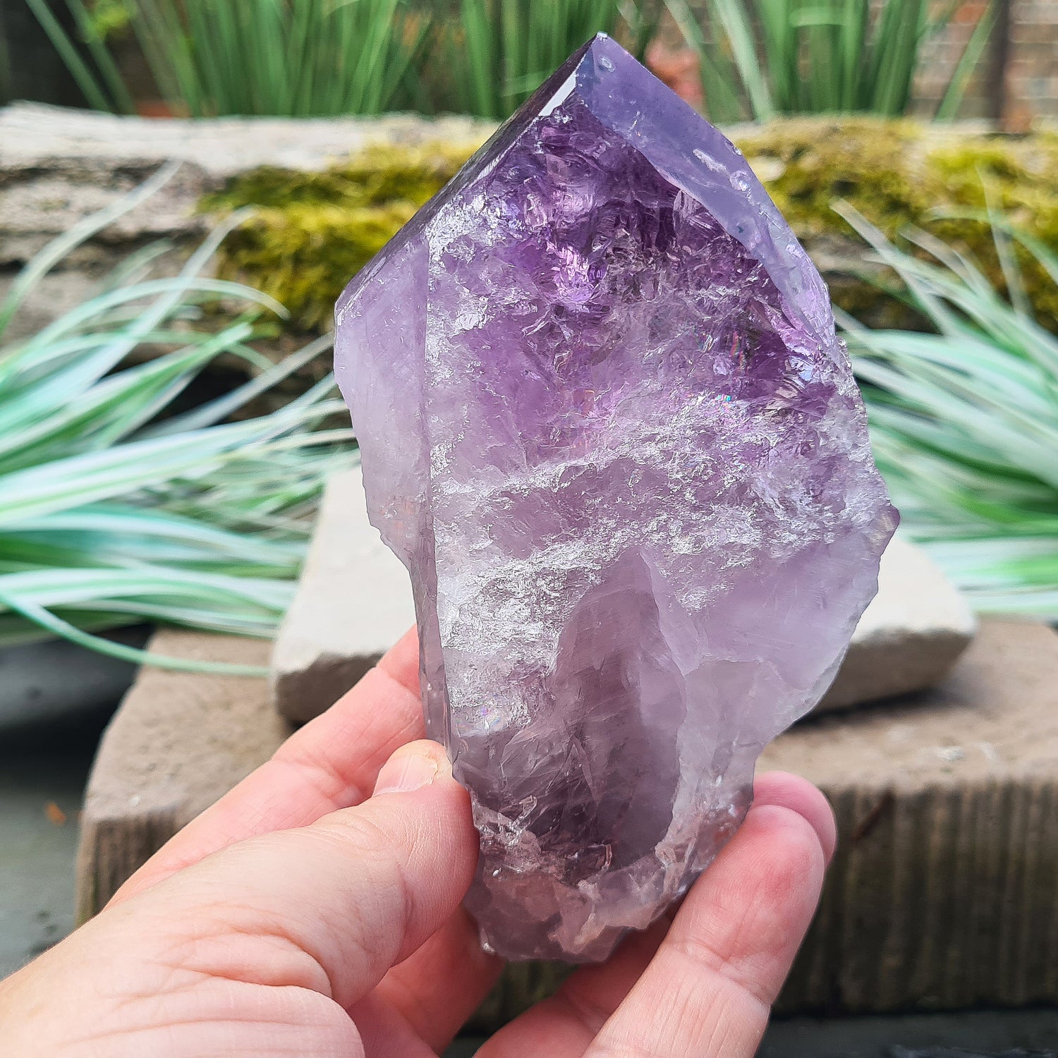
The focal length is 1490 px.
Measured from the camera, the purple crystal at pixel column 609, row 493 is 227 millimeters away.
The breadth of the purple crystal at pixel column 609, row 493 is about 79 millimeters.
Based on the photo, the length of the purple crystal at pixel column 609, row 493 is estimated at 140 millimeters.
